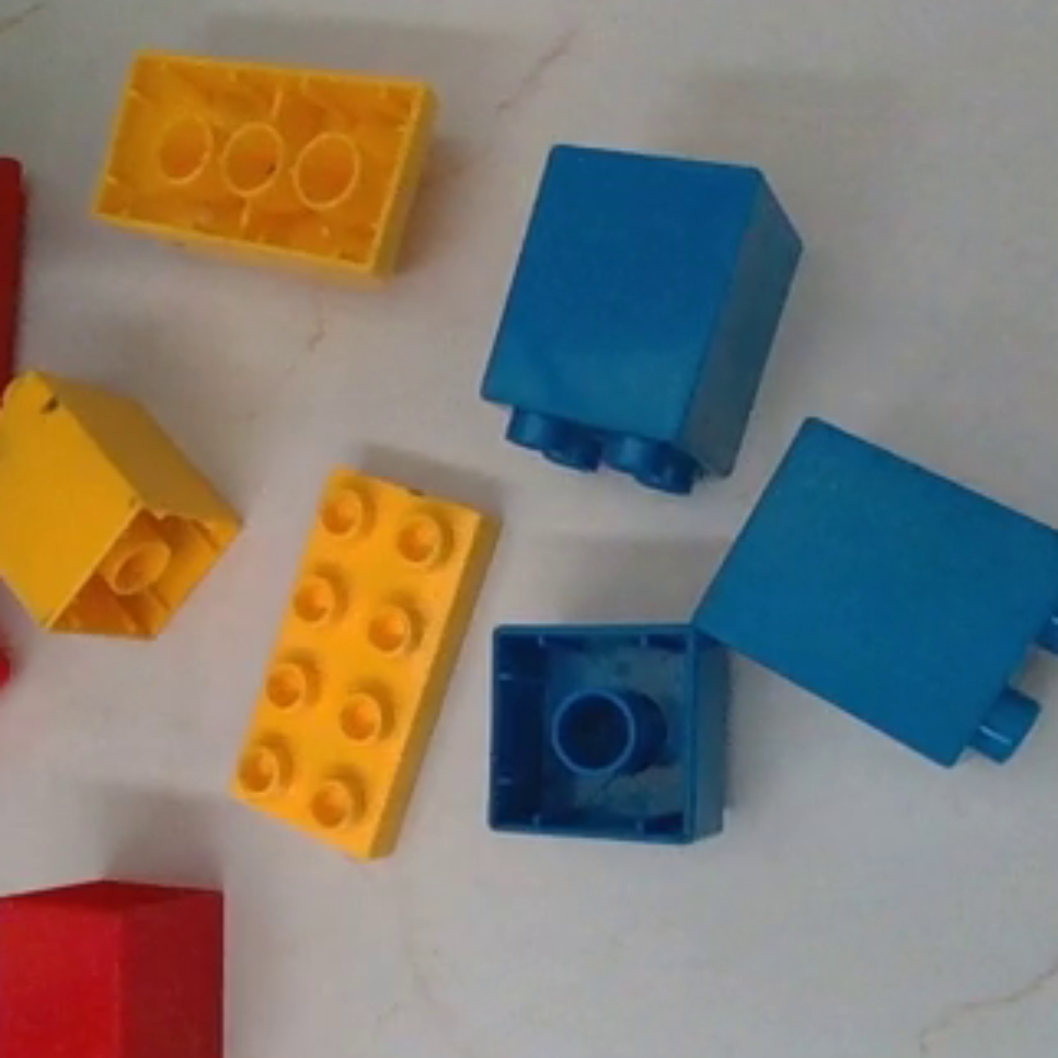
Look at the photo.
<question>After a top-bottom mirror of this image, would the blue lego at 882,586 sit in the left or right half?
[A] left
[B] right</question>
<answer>B</answer>
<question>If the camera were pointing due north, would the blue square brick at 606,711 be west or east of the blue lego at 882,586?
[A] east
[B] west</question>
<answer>B</answer>
